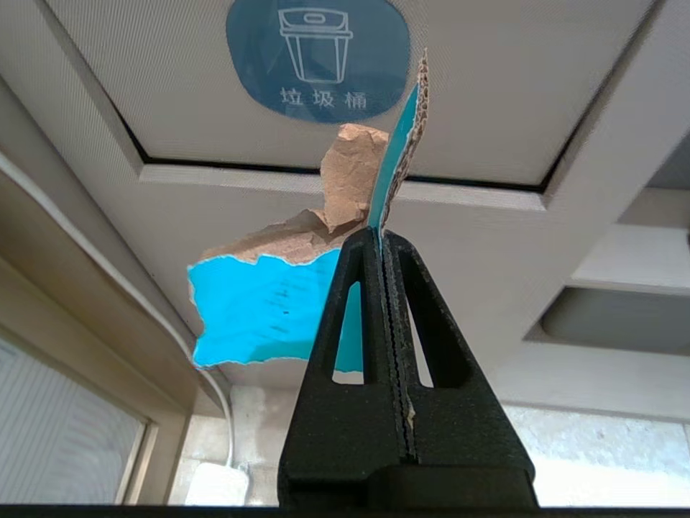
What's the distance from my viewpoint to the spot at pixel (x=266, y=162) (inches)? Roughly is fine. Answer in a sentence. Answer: Relative to the camera, the spot at pixel (x=266, y=162) sits at a depth of 14 inches.
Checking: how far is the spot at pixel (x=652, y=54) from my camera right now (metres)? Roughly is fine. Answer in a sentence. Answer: From the viewpoint of this photo, the spot at pixel (x=652, y=54) is 0.21 metres away.
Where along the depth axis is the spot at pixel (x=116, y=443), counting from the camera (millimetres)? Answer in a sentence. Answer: In this image, the depth of the spot at pixel (x=116, y=443) is roughly 654 millimetres.
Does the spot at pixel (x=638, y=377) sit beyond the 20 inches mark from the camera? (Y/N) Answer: Y
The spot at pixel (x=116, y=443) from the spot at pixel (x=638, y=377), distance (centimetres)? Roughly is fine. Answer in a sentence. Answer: The vector from the spot at pixel (x=116, y=443) to the spot at pixel (x=638, y=377) has a length of 82 centimetres.
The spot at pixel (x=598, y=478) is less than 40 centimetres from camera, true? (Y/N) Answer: N
